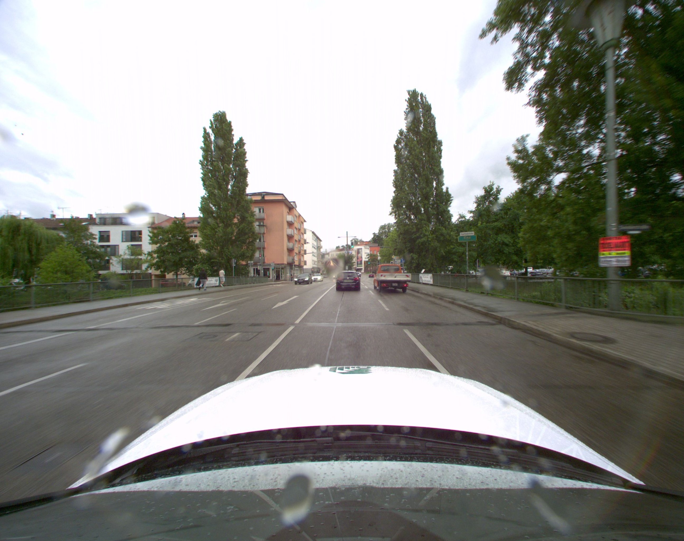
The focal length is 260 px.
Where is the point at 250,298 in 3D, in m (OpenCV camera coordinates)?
(-5.17, 1.55, 13.72)

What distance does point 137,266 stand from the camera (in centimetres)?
4310

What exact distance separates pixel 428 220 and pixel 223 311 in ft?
118

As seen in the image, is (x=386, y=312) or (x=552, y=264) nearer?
(x=386, y=312)

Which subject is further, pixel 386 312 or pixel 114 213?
pixel 114 213

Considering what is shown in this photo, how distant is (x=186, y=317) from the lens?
8521 mm

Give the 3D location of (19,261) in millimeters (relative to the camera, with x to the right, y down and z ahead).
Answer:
(-50784, -1108, 39737)

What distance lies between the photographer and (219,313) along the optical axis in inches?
354

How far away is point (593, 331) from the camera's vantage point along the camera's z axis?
212 inches

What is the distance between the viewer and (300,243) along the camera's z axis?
64373 millimetres

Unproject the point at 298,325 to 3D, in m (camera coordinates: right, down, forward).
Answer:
(-1.34, 1.53, 7.05)

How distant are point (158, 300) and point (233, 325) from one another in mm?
10258

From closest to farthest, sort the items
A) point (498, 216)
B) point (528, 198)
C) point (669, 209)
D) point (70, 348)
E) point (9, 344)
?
1. point (70, 348)
2. point (9, 344)
3. point (669, 209)
4. point (528, 198)
5. point (498, 216)

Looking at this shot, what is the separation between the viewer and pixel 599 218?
28.6 ft

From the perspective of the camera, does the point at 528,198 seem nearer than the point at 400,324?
No

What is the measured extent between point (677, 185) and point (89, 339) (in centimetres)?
1741

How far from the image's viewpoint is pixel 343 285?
57.5 ft

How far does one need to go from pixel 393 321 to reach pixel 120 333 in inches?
282

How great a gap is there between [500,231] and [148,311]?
149ft

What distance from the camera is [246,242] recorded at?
136ft

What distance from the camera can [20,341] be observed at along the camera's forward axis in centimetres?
606

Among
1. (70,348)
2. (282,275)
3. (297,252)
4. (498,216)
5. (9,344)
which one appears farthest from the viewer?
(297,252)

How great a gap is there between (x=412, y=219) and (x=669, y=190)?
29636 millimetres
